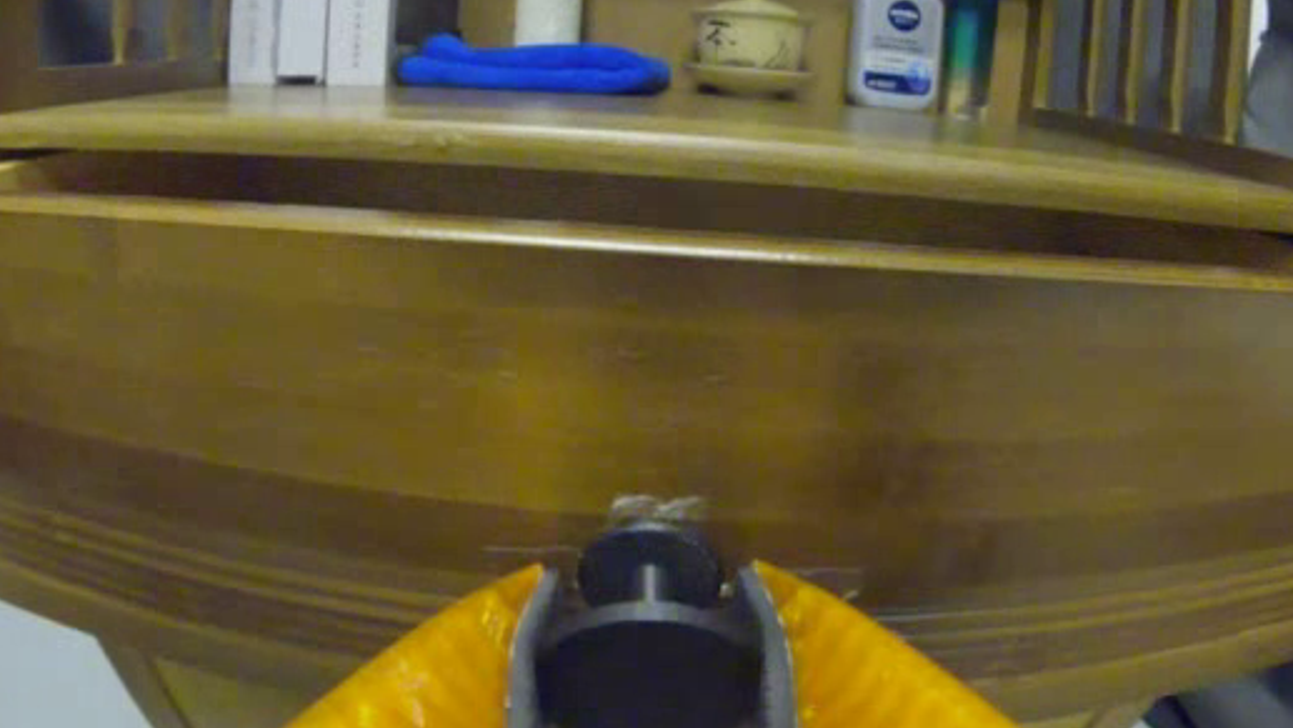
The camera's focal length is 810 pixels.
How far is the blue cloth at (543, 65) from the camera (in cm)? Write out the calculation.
True span: about 14.0 cm
Endpoints: (409, 58), (669, 73)
Span in pixels = sqrt((669 - 409)^2 + (73 - 58)^2) = 260 px
Distance from the camera = focal length * true span / span in pixels = 810 * 14.0 / 260 = 43.6 cm
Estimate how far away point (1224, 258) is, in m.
0.246
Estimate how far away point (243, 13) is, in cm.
38.9
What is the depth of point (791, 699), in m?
0.091
